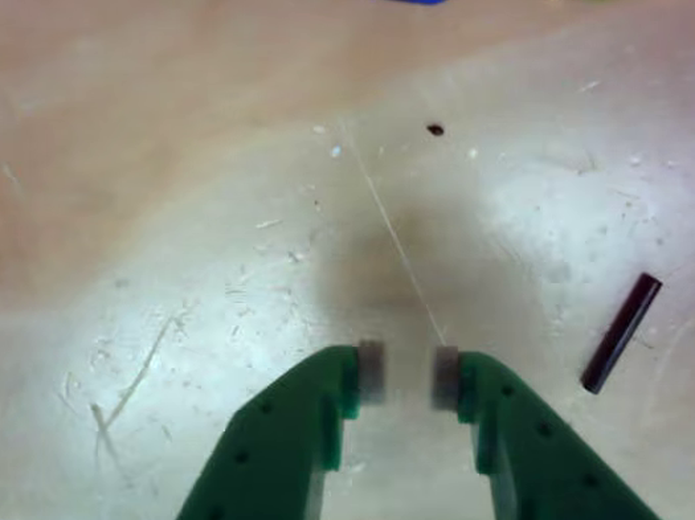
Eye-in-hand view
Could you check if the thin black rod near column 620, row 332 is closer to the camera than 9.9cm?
no

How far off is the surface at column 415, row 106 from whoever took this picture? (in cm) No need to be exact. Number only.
13

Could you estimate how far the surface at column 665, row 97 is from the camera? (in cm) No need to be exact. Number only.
13

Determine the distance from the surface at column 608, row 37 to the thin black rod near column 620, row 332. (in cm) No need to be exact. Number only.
9

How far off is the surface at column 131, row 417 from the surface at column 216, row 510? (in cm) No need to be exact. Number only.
9

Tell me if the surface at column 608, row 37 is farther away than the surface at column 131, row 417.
no

